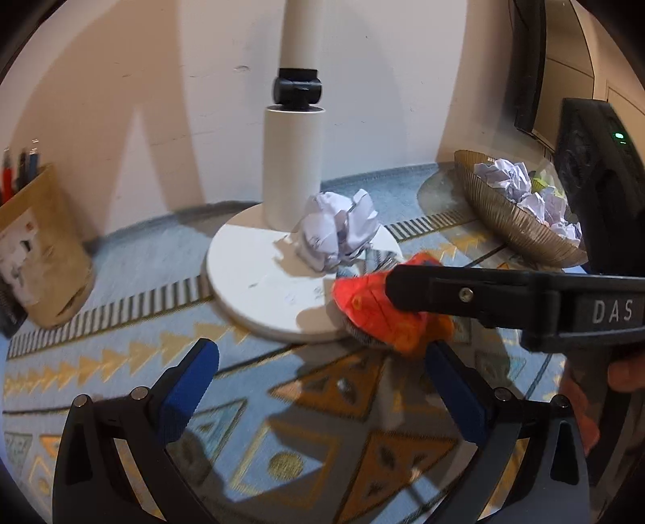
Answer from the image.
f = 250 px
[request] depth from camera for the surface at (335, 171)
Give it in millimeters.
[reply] The depth is 280 millimeters.
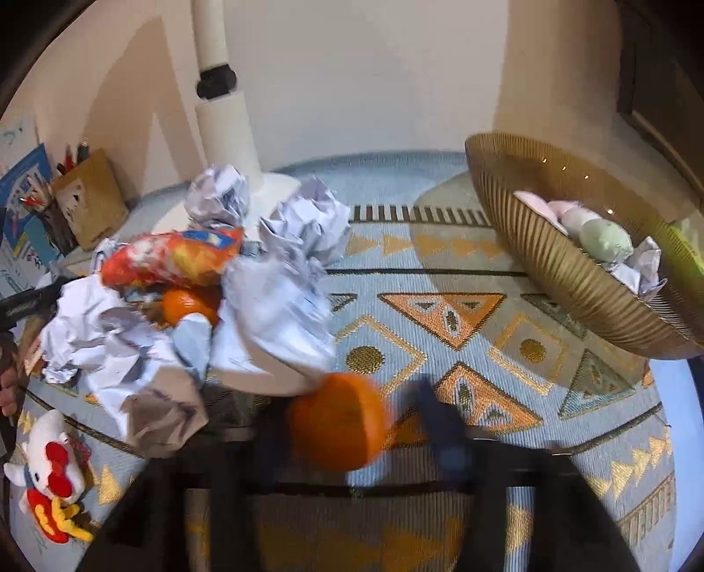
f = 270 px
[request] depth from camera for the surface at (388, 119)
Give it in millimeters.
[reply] The depth is 234 millimeters.
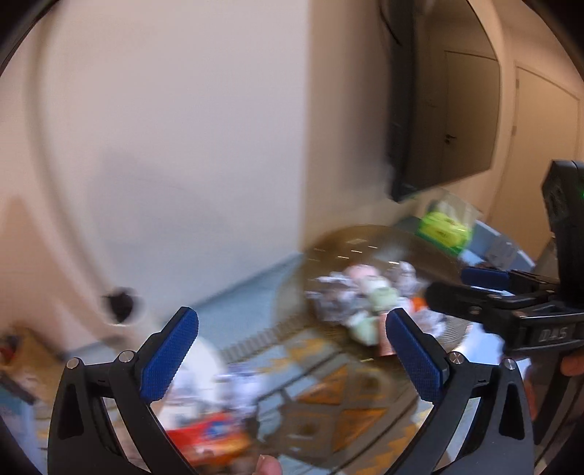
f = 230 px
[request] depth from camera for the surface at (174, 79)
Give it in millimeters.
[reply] The depth is 150 millimeters.
